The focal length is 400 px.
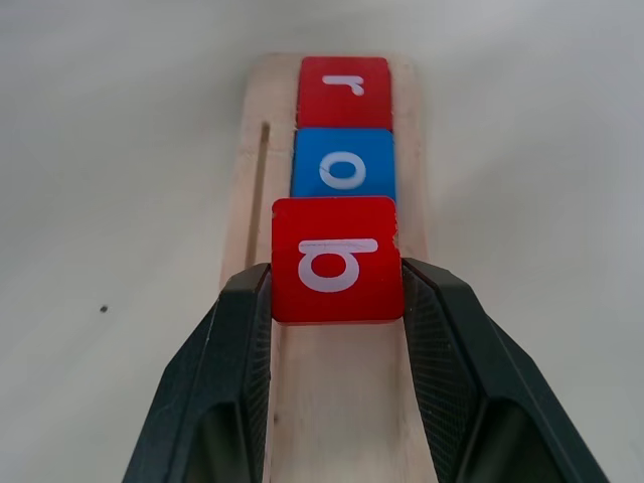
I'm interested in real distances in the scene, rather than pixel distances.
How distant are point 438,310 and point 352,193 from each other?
56 mm

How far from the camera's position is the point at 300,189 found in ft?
0.40

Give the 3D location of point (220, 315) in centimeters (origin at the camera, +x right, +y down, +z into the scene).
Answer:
(-1.7, 1.3, 7.1)

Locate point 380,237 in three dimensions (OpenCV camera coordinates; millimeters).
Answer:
(16, -1, 98)

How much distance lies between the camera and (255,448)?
66 mm

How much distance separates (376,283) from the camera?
9.4cm

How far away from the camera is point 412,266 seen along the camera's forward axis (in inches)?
3.65

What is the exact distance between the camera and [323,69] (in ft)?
0.45

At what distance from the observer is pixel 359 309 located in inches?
3.62

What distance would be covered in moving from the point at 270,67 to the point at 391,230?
0.278ft

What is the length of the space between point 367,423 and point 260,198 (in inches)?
2.82

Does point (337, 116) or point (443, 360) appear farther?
point (337, 116)

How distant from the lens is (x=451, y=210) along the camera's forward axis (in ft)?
0.44

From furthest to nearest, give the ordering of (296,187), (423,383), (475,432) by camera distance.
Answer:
(296,187) > (423,383) > (475,432)

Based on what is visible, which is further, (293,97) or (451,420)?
(293,97)

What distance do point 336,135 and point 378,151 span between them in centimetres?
1.5

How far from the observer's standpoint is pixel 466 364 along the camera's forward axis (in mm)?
61

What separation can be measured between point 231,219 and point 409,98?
7.9cm

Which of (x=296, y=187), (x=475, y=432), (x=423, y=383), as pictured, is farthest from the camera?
(x=296, y=187)

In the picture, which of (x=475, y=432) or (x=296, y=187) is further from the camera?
(x=296, y=187)

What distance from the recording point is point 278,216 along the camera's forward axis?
10.3 centimetres

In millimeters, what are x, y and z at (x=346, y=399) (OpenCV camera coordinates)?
(8, 42, 104)

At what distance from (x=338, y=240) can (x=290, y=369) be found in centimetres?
3.8
